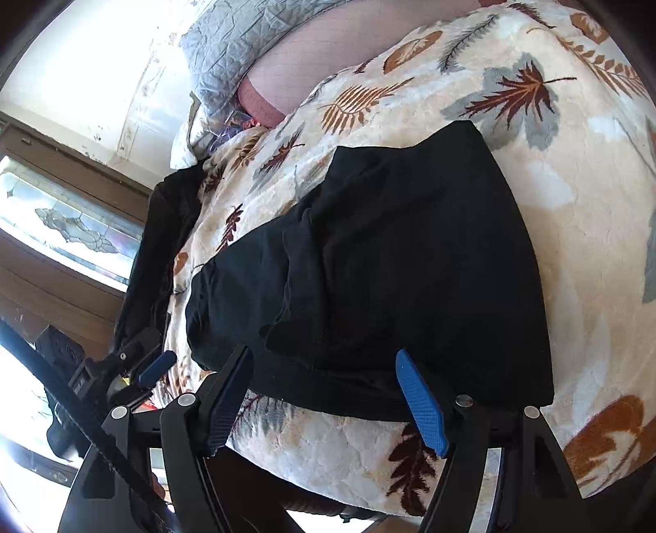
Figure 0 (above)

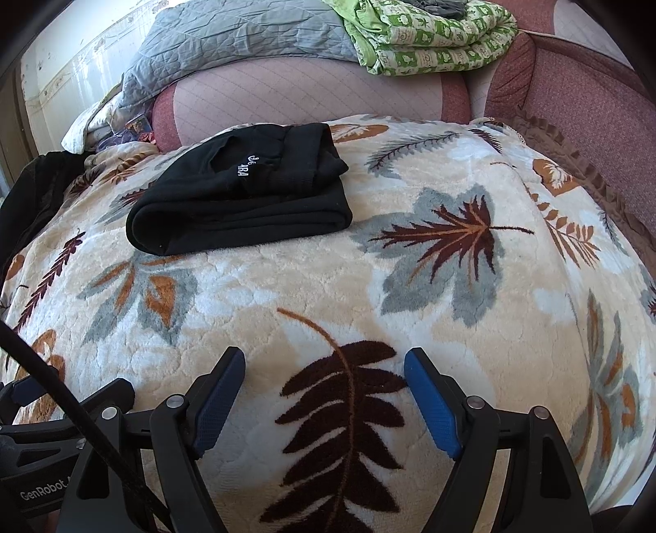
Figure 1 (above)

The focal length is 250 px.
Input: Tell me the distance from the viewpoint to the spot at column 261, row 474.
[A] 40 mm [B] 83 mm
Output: [B] 83 mm
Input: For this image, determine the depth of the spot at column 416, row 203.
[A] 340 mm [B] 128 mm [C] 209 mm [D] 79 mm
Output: [C] 209 mm
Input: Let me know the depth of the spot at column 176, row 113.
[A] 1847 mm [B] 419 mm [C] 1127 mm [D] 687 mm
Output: [B] 419 mm
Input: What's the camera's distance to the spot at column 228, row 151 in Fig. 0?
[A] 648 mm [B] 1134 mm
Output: [A] 648 mm
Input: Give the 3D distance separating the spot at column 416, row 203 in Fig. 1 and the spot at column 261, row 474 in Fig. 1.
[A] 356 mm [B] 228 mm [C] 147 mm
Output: [B] 228 mm
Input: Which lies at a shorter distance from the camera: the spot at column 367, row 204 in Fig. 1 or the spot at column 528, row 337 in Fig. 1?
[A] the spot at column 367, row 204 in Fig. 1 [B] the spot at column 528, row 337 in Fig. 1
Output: [B] the spot at column 528, row 337 in Fig. 1
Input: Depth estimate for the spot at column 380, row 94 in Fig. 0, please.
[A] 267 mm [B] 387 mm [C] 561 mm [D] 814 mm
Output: [A] 267 mm
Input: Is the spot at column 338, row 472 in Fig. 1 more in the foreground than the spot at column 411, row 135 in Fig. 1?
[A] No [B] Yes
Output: [B] Yes
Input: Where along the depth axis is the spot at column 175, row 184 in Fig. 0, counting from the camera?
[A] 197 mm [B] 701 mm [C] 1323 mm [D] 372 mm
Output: [B] 701 mm
